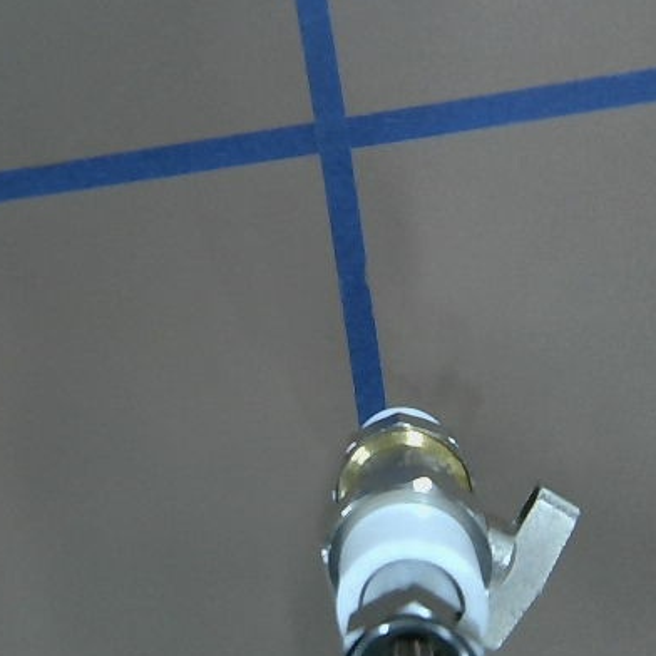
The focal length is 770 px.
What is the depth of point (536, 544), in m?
0.195
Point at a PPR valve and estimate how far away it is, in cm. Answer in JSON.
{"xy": [434, 581], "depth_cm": 16.4}
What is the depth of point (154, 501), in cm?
26.9
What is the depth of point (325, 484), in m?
0.262
